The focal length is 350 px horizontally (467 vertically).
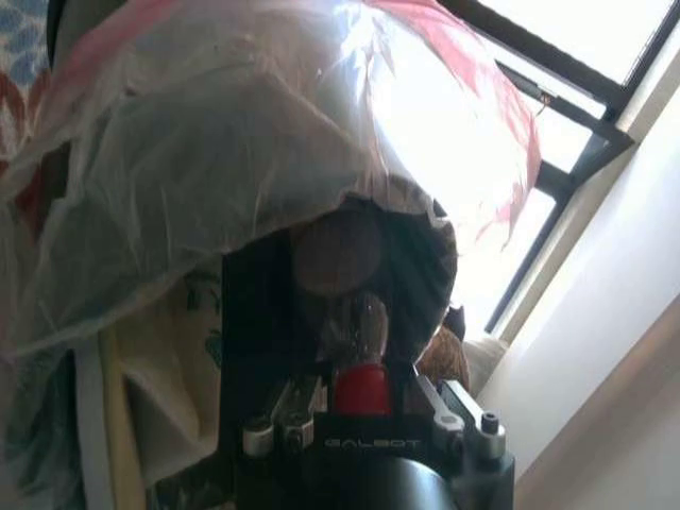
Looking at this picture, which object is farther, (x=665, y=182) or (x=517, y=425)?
(x=517, y=425)

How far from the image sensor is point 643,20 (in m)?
2.260

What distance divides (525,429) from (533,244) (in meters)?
1.174

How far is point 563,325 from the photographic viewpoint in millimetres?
2492

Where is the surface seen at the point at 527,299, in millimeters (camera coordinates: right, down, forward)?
(1607, 260, 3002)

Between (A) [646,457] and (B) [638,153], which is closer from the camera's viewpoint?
(A) [646,457]

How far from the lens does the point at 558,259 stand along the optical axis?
2.777 m

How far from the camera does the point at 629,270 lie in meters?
2.073

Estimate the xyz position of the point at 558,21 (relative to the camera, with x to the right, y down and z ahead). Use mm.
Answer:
(1430, -1187, 2277)

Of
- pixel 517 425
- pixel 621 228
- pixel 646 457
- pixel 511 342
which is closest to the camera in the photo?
pixel 646 457

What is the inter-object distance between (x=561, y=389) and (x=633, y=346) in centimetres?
53.9

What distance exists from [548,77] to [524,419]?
189.9 cm

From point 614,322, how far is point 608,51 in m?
1.403

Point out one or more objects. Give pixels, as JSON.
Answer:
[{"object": "small clear bottle", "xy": [361, 350]}]

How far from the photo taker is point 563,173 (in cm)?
269.7

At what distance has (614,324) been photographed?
2053 mm

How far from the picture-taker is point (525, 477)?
7.831 ft

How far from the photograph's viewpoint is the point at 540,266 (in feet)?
9.580
